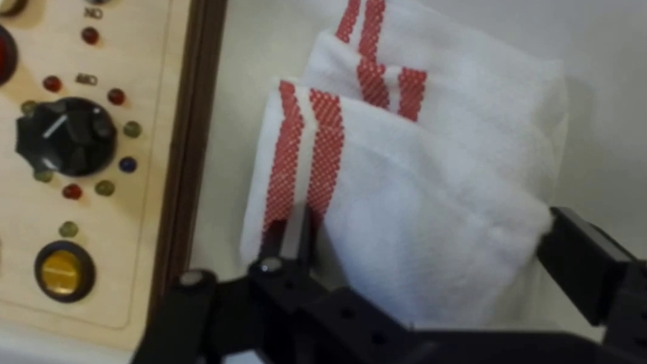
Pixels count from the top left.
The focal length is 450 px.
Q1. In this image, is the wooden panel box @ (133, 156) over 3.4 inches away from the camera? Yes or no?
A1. Yes.

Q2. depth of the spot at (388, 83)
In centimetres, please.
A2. Looks like 14 centimetres.

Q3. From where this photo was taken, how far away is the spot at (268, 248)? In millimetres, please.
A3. I'd estimate 126 millimetres.

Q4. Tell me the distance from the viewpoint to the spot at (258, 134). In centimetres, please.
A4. Depth: 18 centimetres.

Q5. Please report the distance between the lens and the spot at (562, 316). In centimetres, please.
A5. The depth is 17 centimetres.

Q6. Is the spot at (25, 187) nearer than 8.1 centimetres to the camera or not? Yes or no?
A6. No.

